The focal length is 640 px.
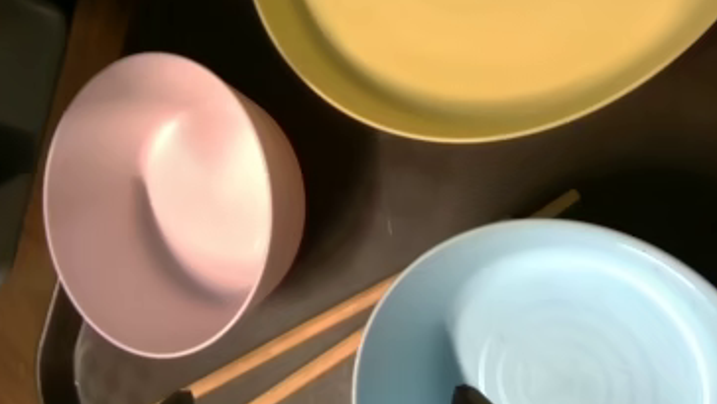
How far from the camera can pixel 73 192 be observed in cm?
27.6

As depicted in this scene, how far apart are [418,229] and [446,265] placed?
1.78 inches

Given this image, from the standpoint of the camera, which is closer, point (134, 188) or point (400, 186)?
point (400, 186)

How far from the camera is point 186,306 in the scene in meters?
0.277

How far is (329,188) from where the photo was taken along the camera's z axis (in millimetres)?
265

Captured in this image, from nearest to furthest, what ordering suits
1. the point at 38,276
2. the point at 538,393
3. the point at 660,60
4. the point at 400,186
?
the point at 660,60, the point at 538,393, the point at 400,186, the point at 38,276

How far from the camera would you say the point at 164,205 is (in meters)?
0.297

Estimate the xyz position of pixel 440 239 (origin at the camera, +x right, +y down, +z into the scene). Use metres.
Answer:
(0.030, 0.014, 0.246)

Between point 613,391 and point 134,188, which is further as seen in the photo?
point 134,188

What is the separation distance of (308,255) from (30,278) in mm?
183

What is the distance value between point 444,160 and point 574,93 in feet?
0.169

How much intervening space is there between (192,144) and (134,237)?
2.04 inches

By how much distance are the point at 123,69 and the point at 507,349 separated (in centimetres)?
18.2

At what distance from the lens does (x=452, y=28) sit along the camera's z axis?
0.240 m

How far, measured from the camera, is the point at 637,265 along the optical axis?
192 mm

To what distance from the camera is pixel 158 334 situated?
259 millimetres

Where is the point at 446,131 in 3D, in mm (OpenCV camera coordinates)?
(30, -25, 228)

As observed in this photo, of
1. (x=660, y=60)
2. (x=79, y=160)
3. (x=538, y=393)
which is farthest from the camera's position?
(x=79, y=160)

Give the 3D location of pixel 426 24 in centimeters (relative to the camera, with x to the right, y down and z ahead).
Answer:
(2.5, -6.7, 24.4)

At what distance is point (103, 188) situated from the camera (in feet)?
0.934

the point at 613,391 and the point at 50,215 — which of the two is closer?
the point at 613,391

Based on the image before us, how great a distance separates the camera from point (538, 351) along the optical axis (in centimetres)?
22.8
